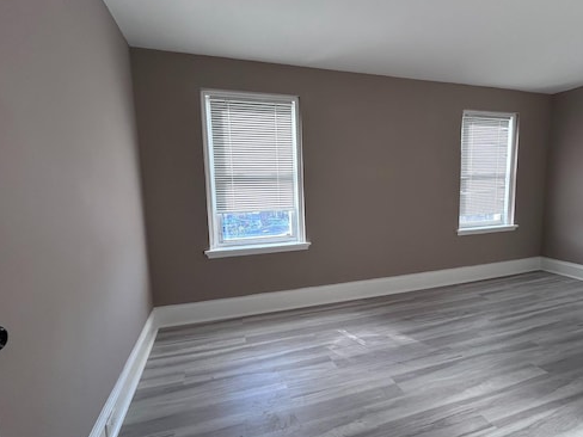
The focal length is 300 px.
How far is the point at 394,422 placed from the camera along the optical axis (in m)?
1.59

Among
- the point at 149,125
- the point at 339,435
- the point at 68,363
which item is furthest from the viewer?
the point at 149,125

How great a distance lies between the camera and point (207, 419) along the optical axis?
1.74 m

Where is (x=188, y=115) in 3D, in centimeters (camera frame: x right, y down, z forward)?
(-90, -92, 284)

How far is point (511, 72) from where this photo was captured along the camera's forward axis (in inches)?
124

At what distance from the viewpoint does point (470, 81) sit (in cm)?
347

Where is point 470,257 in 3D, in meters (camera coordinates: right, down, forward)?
(2.39, 0.52, 3.80)

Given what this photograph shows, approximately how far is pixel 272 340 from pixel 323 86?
250 centimetres

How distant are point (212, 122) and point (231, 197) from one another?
0.71 m

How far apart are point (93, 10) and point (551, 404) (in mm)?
3518

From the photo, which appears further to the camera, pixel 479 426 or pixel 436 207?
pixel 436 207

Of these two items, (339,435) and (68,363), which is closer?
(68,363)

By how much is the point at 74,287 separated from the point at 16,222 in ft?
1.57

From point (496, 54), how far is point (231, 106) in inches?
101

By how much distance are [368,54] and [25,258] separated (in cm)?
285

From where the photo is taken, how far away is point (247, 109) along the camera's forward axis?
2972 millimetres

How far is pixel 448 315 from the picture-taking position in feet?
9.35

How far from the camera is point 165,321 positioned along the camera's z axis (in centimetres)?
296

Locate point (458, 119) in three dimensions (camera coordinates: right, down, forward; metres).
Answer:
(2.07, -1.21, 3.57)

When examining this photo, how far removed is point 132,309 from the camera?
2231 mm

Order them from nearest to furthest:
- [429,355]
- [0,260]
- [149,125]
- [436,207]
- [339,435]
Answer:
[0,260] < [339,435] < [429,355] < [149,125] < [436,207]

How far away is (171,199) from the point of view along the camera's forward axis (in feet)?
9.51

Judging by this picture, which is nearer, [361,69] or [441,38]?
[441,38]
